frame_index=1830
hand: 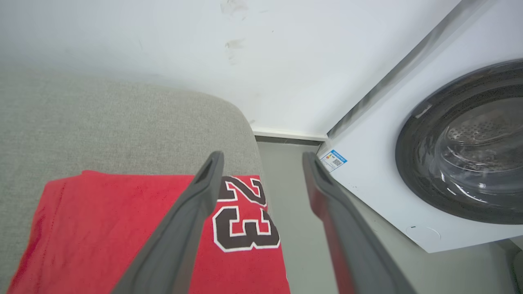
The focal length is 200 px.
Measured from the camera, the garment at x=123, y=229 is 16.3 centimetres away.
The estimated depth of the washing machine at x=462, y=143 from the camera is 52.9 centimetres.
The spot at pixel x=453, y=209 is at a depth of 64.9 centimetres.
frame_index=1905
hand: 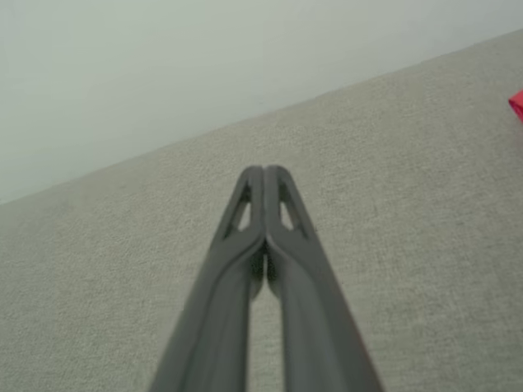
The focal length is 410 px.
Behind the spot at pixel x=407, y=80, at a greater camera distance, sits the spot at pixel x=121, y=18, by 22.3 centimetres.
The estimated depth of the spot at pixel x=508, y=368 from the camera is 17.8 centimetres.
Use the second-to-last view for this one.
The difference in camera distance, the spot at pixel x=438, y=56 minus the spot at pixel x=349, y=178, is -36.1 centimetres.
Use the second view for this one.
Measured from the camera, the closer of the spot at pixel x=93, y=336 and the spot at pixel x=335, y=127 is the spot at pixel x=93, y=336.
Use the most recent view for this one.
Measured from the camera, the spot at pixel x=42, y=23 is 64.5 centimetres away.
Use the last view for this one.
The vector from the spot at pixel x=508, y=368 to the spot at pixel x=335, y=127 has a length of 24.7 centimetres.
